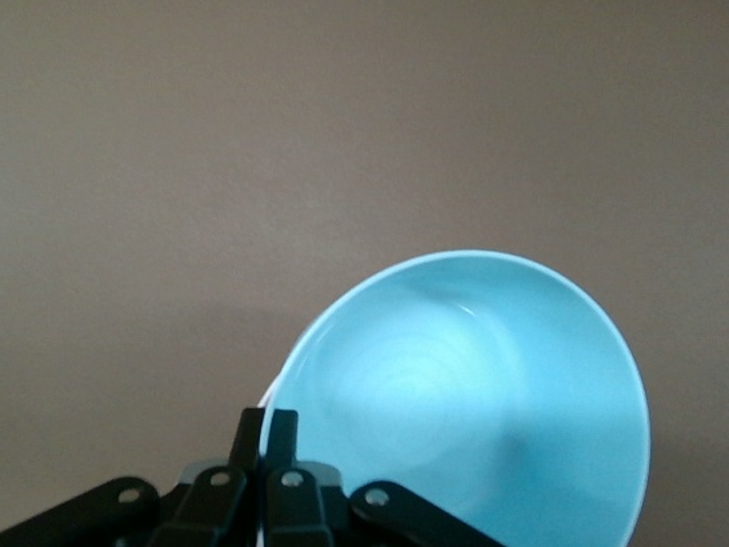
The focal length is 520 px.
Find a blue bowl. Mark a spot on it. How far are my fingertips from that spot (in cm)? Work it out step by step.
Where the fingertips would meet: pixel (271, 440), depth ~ 16.4 cm
Blue bowl: pixel (467, 378), depth ~ 19.0 cm
Ahead = object depth - fingertip depth = 19.0 - 16.4 = 2.6 cm
Right of the fingertips ~ 7.0 cm
Down from the fingertips ~ -1.4 cm
Distance = sqrt(ahead**2 + right**2 + down**2) = sqrt(2.6**2 + 7.0**2 + (-1.4)**2) = 7.6 cm
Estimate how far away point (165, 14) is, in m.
0.32
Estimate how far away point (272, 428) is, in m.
0.14
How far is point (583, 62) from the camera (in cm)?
28.1
